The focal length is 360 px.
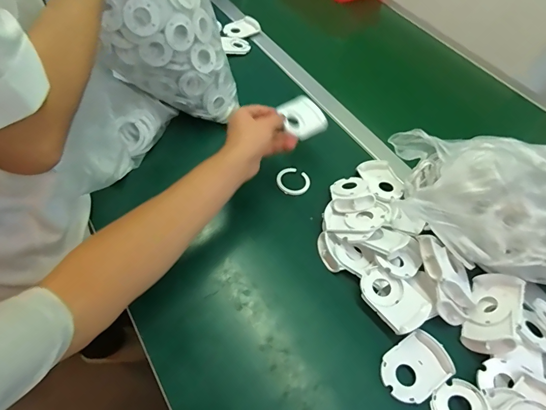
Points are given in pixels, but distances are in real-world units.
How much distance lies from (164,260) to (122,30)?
309 mm

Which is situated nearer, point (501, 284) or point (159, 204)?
point (159, 204)

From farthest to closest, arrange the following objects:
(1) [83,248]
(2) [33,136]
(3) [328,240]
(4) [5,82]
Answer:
(3) [328,240], (1) [83,248], (2) [33,136], (4) [5,82]

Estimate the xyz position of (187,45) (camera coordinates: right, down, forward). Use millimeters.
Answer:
(-122, -229, 522)

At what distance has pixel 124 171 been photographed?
51.9cm

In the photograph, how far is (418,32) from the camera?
1.120 m

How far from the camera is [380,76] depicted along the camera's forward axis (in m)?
1.243

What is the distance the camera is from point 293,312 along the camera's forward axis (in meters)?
0.442

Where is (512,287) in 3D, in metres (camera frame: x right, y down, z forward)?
(0.307, 0.105, 0.466)

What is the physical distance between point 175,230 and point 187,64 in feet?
0.904

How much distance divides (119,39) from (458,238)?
51.6cm

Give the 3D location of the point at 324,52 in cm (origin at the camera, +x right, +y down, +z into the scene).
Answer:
(17.5, -51.7, 123.4)

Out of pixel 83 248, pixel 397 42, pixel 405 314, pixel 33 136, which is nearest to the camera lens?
pixel 33 136

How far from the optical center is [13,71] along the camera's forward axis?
27.1 centimetres

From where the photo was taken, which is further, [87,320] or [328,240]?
[328,240]

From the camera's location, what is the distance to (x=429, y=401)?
15.75 inches

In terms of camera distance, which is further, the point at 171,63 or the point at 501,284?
the point at 171,63

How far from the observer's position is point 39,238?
431 mm

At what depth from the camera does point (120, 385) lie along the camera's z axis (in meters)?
1.102

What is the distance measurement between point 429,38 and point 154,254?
111.2 centimetres

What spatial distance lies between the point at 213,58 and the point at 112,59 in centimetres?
14.5

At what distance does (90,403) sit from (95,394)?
26 mm

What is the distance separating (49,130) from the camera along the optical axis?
1.048 feet
